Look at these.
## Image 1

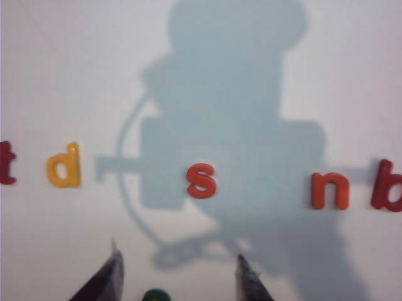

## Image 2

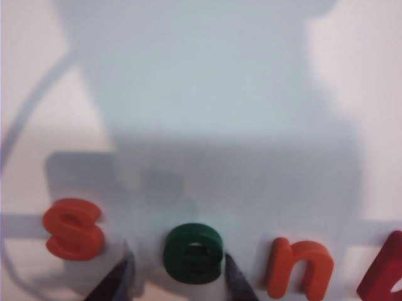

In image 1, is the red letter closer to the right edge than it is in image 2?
yes

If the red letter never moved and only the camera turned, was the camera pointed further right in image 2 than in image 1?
yes

